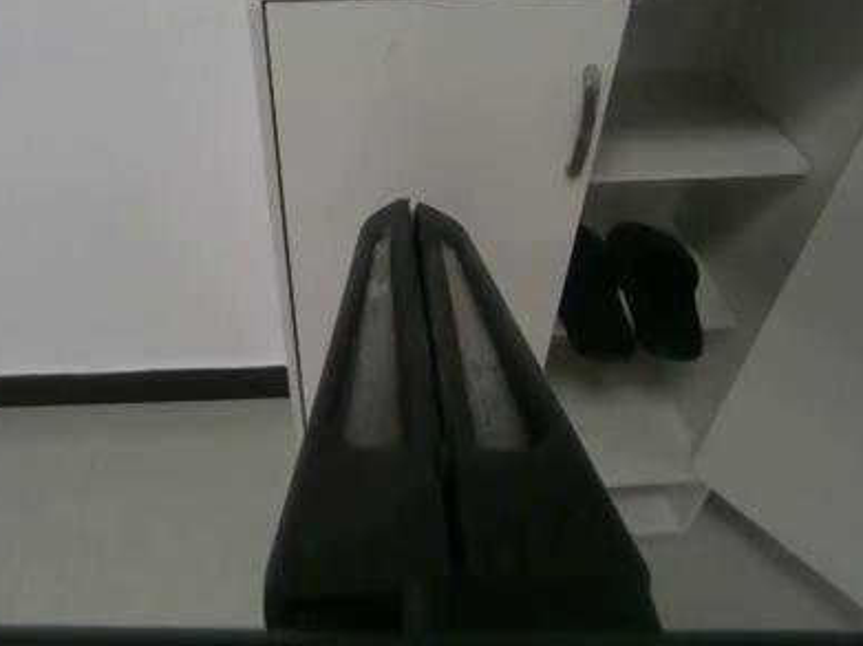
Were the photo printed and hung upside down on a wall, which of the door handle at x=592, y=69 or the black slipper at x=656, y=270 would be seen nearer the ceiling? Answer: the black slipper
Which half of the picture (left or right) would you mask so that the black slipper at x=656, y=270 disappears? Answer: right
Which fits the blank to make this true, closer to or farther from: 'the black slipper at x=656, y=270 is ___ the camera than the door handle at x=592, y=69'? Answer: farther from
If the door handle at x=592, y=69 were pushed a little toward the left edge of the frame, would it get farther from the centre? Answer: no
